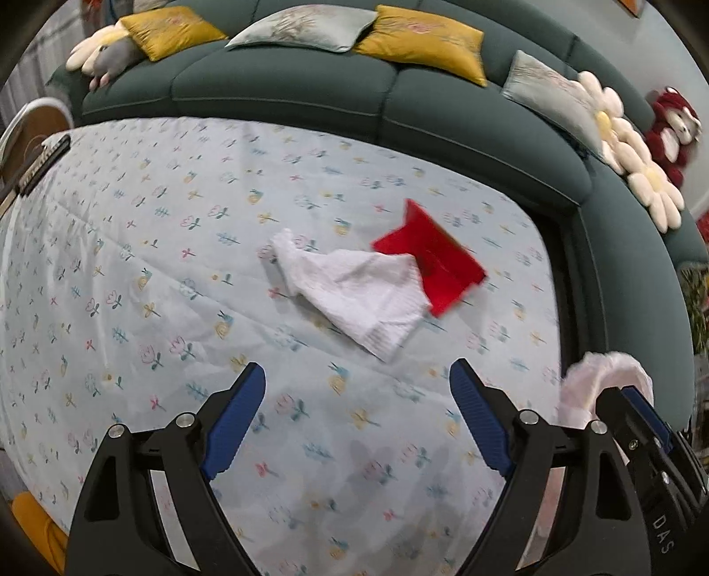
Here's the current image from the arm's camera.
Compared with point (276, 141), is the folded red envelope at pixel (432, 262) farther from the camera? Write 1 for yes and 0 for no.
0
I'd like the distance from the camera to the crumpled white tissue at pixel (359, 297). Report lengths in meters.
The camera is 0.217 m from the crumpled white tissue at pixel (359, 297).
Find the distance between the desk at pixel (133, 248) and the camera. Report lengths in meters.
Close to 0.206 m.
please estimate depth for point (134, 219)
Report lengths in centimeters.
22.0 cm.
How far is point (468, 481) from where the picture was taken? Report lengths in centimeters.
Maybe 16.3 cm.
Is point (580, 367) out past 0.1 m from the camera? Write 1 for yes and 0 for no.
1
